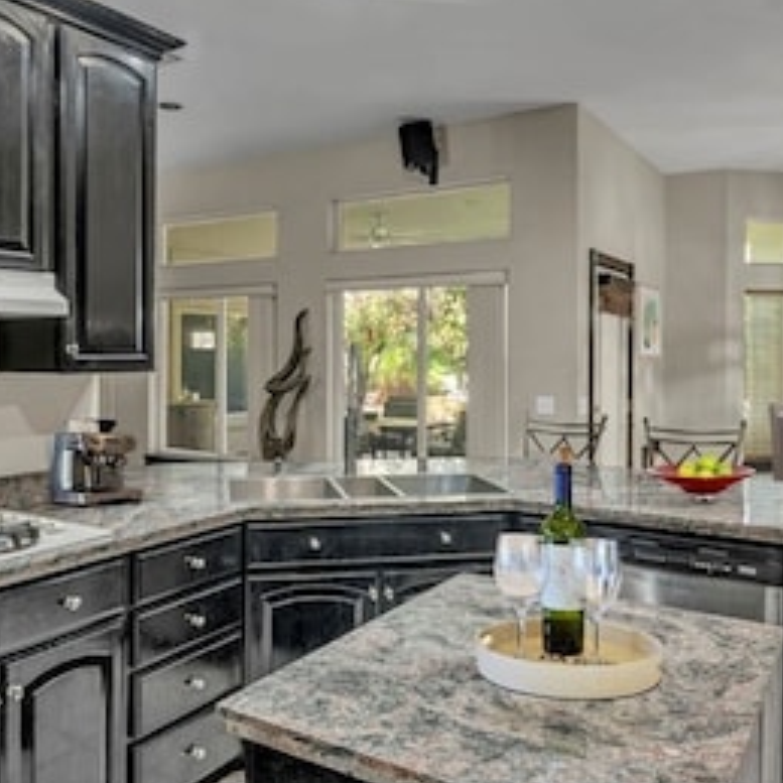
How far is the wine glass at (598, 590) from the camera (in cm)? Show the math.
Opposite edges: (593, 537), (599, 657)
Physical span ≈ 19.9 cm
Span in pixels = √((599 − 593)² + (657 − 537)²) = 120 px
Focal length ≈ 830 px
Depth = focal length × physical span / span in pixels = 830 × 19.9 / 120 = 137.6 cm
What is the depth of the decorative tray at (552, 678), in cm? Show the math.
Opposite edges: (474, 662), (663, 662)
Physical span ≈ 29.5 cm
Span in pixels = 663 − 474 = 189 px
Depth = focal length × physical span / span in pixels = 830 × 29.5 / 189 = 129.6 cm
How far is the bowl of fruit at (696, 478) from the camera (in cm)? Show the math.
Opposite edges: (652, 472), (751, 472)
Physical span ≈ 34.5 cm
Span in pixels = 751 − 652 = 99 px
Depth = focal length × physical span / span in pixels = 830 × 34.5 / 99 = 289.2 cm
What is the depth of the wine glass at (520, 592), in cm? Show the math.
Opposite edges: (517, 532), (517, 649)
Physical span ≈ 19.9 cm
Span in pixels = 649 − 532 = 117 px
Depth = focal length × physical span / span in pixels = 830 × 19.9 / 117 = 141.2 cm
